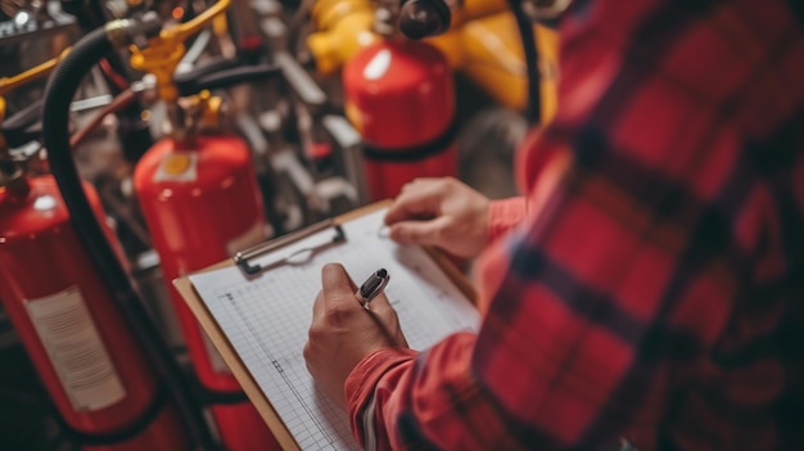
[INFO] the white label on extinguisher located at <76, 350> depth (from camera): 1.34 metres
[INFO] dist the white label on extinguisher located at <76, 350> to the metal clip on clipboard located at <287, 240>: 0.30 metres
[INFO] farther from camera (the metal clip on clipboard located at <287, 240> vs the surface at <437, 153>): the surface at <437, 153>
